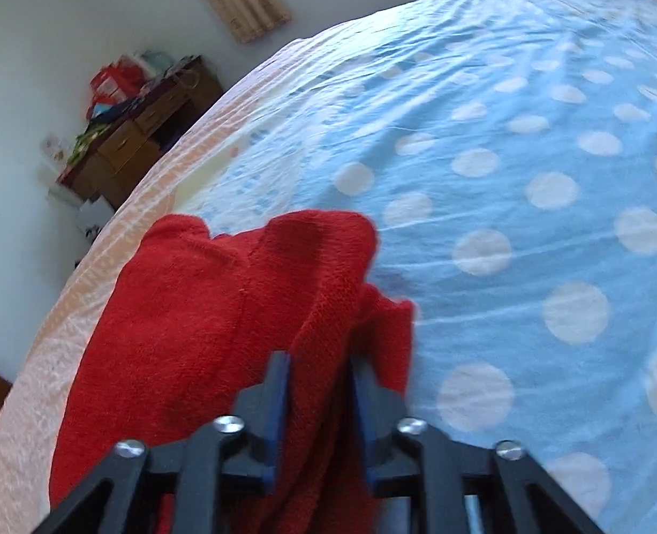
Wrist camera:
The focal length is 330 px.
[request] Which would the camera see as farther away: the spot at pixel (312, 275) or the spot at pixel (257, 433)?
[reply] spot at pixel (312, 275)
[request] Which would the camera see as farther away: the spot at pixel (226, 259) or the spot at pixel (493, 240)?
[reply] spot at pixel (226, 259)
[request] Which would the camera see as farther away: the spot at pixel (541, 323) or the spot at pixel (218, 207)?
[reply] spot at pixel (218, 207)
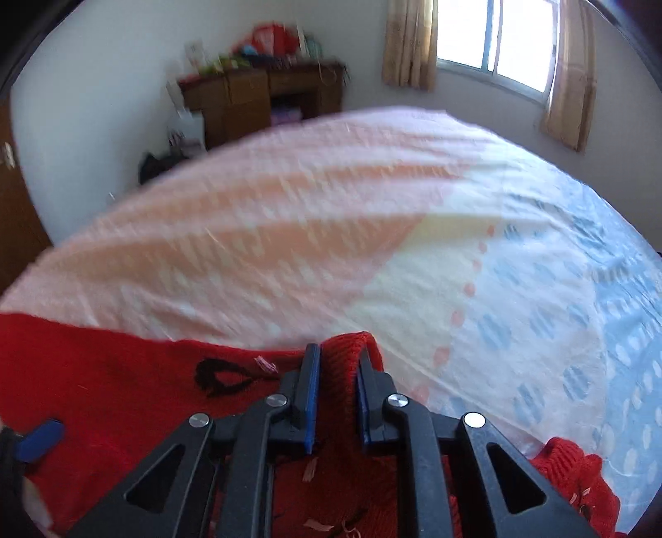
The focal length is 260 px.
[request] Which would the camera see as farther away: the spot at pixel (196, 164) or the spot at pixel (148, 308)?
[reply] spot at pixel (196, 164)
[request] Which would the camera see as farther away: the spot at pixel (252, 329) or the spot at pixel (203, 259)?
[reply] spot at pixel (203, 259)
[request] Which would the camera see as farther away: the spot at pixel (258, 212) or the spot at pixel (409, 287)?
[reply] spot at pixel (258, 212)
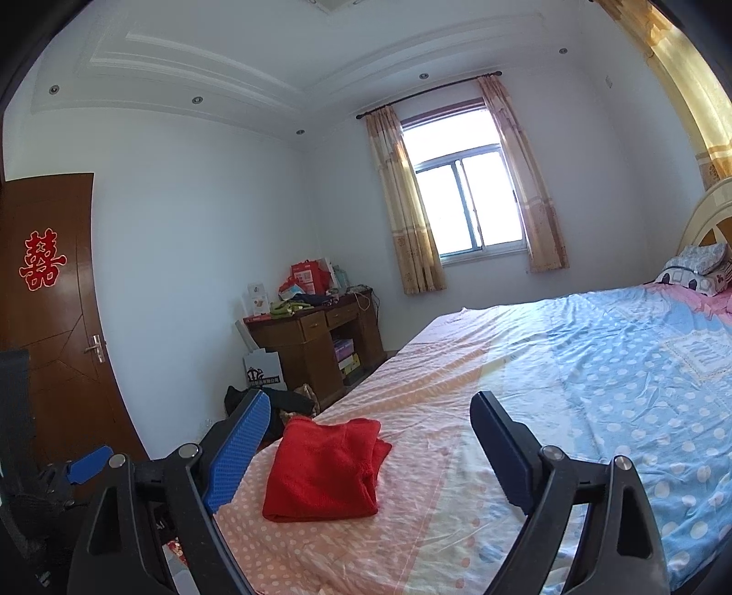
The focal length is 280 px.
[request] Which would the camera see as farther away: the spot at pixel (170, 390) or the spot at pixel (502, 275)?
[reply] spot at pixel (502, 275)
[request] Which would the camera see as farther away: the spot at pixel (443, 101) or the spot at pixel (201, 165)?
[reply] spot at pixel (443, 101)
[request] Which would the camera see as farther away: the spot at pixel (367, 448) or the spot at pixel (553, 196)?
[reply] spot at pixel (553, 196)
